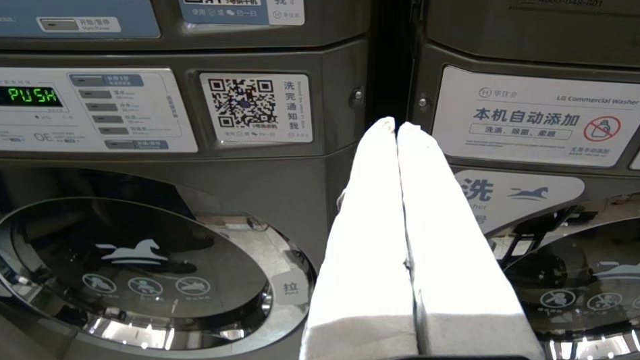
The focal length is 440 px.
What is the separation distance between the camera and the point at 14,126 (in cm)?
46.3

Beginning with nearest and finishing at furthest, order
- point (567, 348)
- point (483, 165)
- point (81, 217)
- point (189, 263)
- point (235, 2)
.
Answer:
point (235, 2)
point (483, 165)
point (81, 217)
point (189, 263)
point (567, 348)

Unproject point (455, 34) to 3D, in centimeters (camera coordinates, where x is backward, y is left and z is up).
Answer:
(-37.0, -11.6, 12.5)

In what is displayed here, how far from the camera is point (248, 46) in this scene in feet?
1.260

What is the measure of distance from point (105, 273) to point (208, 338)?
9.27 inches

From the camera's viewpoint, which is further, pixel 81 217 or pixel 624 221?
pixel 81 217

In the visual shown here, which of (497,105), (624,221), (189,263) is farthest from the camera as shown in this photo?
(189,263)

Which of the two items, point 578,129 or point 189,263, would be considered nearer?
point 578,129

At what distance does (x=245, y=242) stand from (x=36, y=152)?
26.4cm

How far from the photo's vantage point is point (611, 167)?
444 millimetres

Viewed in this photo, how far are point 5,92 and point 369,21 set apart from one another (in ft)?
1.131

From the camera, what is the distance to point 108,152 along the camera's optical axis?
0.485m

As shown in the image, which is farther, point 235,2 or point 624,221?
point 624,221

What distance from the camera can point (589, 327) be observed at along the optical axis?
0.745 meters

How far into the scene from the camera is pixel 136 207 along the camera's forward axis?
0.603 metres

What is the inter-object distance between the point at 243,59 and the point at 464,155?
0.800ft

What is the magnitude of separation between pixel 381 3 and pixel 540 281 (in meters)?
0.492

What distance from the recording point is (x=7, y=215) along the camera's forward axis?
2.030 feet

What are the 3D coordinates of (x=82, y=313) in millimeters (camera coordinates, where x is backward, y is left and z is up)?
(-802, 404, -227)

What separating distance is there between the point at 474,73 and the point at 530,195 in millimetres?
186

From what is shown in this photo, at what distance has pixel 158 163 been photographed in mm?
494

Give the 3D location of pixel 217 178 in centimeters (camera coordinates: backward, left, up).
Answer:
(-51.6, 11.4, 0.2)

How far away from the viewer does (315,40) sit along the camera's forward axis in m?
0.380
